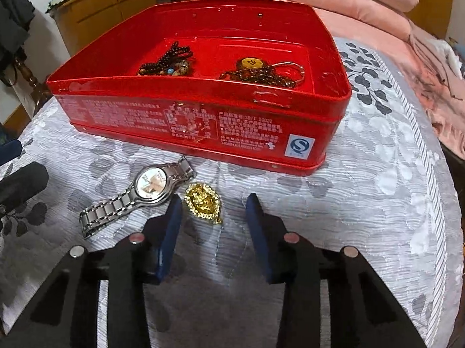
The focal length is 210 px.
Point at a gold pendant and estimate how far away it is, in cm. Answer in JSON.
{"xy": [203, 203], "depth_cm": 12.3}
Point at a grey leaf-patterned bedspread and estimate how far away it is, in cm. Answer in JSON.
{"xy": [380, 199], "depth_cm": 10.9}
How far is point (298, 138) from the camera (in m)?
0.11
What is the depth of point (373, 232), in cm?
9.7
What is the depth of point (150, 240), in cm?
7.9
